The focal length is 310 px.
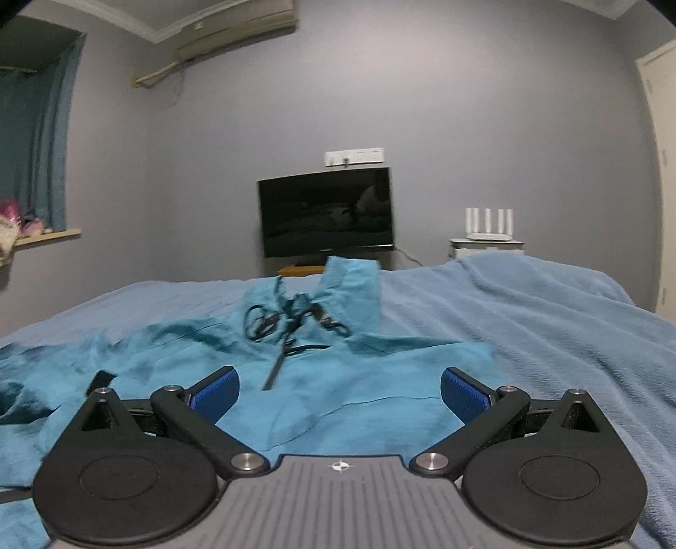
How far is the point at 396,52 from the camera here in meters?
1.723

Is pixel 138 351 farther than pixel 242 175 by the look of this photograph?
No

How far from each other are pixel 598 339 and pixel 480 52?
2.228m

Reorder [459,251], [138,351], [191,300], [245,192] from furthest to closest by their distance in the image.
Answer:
[245,192], [459,251], [191,300], [138,351]

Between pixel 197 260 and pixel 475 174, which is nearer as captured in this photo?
pixel 475 174

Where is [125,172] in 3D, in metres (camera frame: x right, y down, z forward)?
(-1.746, -0.954, 2.072)

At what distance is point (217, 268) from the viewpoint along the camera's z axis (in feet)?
7.498

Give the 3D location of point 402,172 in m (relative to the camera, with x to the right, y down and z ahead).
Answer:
(0.405, -0.731, 1.890)

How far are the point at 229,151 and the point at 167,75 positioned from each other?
45.50 inches

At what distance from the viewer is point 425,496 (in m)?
0.050

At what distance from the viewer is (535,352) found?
35.3cm

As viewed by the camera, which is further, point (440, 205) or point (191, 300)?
point (440, 205)

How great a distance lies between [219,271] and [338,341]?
2.025 m

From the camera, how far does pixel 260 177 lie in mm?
2097

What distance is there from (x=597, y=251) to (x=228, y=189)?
2.688 meters

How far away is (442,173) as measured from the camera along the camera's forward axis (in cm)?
183.3

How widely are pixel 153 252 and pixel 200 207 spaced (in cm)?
63.8

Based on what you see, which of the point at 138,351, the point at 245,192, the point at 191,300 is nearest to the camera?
the point at 138,351

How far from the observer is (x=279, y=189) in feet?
6.166

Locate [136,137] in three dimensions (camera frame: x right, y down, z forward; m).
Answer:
(-1.732, -1.300, 2.107)

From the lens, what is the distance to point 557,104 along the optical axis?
1.544 m

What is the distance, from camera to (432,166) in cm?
184.0

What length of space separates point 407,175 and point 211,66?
183.8 centimetres
